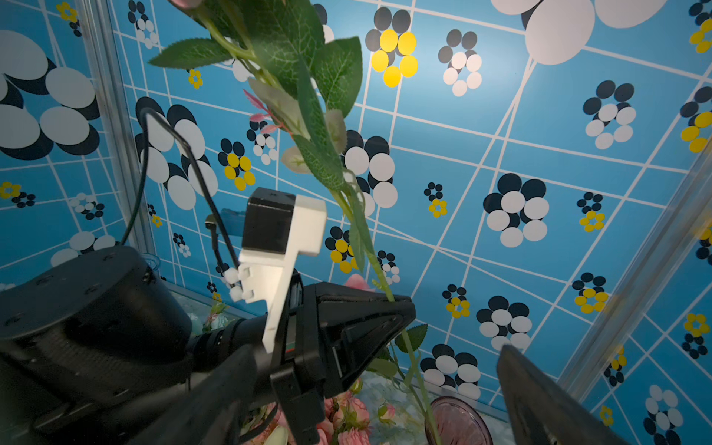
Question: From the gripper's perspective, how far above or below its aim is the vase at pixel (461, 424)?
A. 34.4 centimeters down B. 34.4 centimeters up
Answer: A

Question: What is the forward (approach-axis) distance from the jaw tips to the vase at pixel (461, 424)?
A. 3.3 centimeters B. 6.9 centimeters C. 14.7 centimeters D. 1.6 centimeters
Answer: C

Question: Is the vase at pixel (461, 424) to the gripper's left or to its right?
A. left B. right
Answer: B

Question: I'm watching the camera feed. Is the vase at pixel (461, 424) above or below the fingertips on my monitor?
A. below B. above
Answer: A

